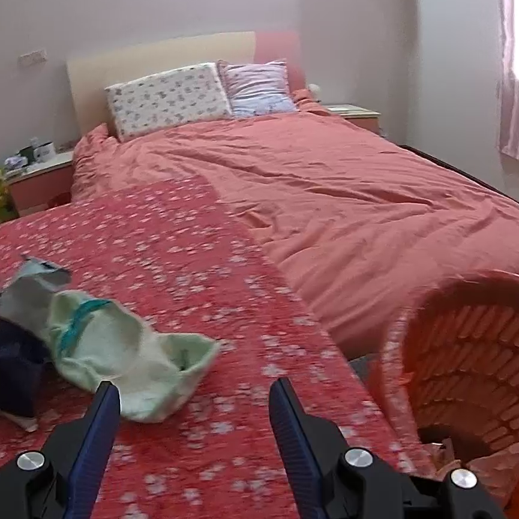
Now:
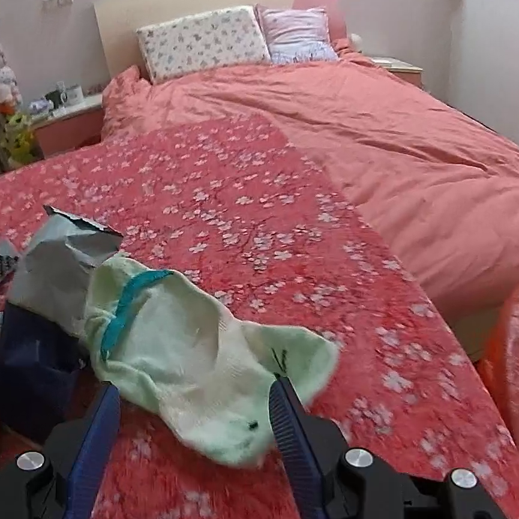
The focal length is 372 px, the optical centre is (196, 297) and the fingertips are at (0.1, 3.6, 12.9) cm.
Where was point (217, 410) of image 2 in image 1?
[136, 391]
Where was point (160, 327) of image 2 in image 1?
[101, 337]
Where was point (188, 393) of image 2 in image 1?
[116, 379]
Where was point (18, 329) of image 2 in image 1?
[4, 336]
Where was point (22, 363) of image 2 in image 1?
[7, 357]
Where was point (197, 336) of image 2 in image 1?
[127, 343]
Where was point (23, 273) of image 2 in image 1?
[8, 297]
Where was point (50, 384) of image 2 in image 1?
[25, 371]
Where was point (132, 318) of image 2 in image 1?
[81, 330]
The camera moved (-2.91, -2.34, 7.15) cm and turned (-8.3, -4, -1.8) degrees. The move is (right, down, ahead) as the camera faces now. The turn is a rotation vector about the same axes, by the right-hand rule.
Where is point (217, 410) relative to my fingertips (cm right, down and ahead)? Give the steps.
Match in image 1: (136, 391)
Lens distortion: small
Corrected for the turn = (136, 391) rotated by (8.3, 4, 1.8) degrees = (162, 333)
Disparity in y = 333 − 410 = -77 px
Pixels from centre = 333 − 297 = 36 px
Depth = (focal length × move down − pixels from centre × move ahead) / disparity = (372 × (-2.34) − 36 × 7.15) / (-77) = (-870.48 − 257.4) / (-77) = -1127.88 / (-77) = 14.6 cm
Right of the camera ≈ 0.9 cm
Down from the camera ≈ 4.6 cm
Offset = (right, down, depth) − fingertips = (0.9, 4.6, 14.6) − (0.1, 3.6, 12.9) = (0.8, 1.0, 1.7) cm
Between the fingers? maybe
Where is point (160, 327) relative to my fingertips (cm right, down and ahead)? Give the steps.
Match in image 1: (101, 337)
Lens distortion: small
Corrected for the turn = (101, 337) rotated by (8.3, 4, 1.8) degrees = (128, 280)
Disparity in y = 280 − 327 = -47 px
Pixels from centre = 280 − 297 = -17 px
Depth = (focal length × move down − pixels from centre × move ahead) / disparity = (372 × (-2.34) − (-17) × 7.15) / (-47) = (-870.48 − (-121.55)) / (-47) = -748.93 / (-47) = 15.9 cm
Right of the camera = (x − centre x) × depth / focal length = (160 − 196) × 15.9 / 372 = -1.5 cm
Down from the camera = (y − centre y) × depth / focal length = (327 − 297) × 15.9 / 372 = 1.3 cm
Offset = (right, down, depth) − fingertips = (-1.5, 1.3, 15.9) − (0.1, 3.6, 12.9) = (-1.6, -2.3, 3.0) cm
Between the fingers? no
